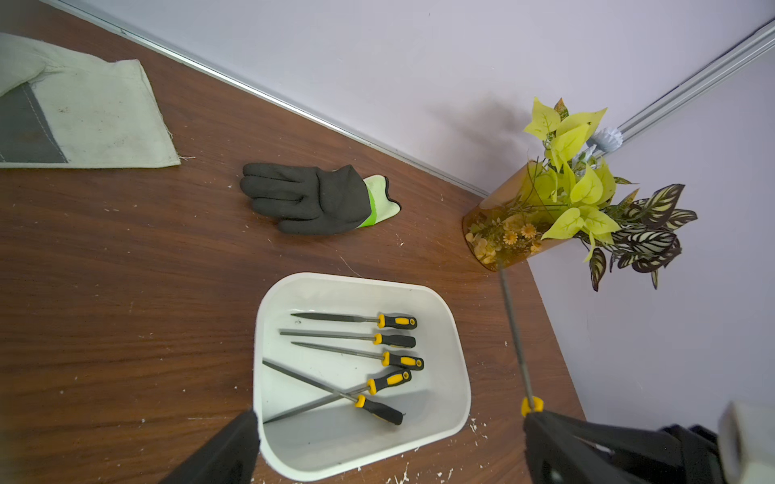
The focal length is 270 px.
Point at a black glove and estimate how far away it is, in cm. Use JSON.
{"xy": [319, 200], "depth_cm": 38.4}
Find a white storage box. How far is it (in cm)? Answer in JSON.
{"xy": [316, 444], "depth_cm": 27.1}
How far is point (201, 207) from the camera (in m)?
0.302
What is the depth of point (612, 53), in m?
0.478
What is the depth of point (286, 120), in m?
0.429
